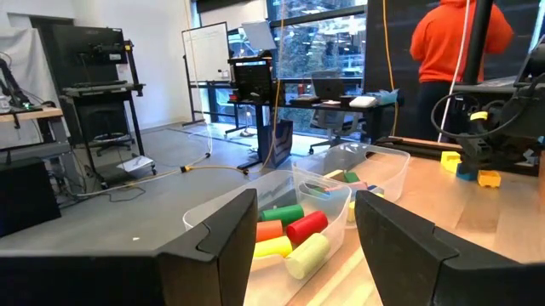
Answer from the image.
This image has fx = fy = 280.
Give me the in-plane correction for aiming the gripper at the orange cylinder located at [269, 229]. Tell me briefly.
1.8 centimetres to the left and 16.8 centimetres down.
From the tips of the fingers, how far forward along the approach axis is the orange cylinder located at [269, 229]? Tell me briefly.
I'd say 22.5 centimetres.
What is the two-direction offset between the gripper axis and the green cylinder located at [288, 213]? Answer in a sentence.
The gripper should go 0.9 centimetres to the right and 16.6 centimetres down.
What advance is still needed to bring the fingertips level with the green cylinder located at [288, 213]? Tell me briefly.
26.0 centimetres more.
